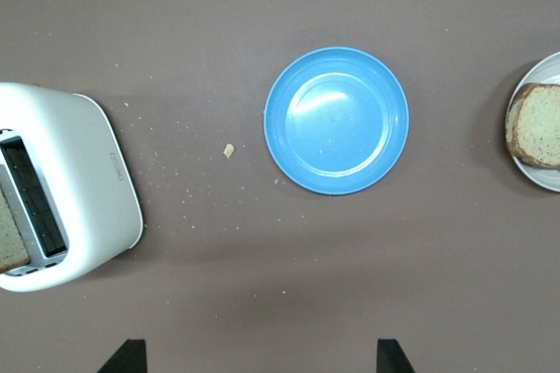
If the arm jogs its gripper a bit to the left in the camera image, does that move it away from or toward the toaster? toward
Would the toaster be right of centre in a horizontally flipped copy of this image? yes
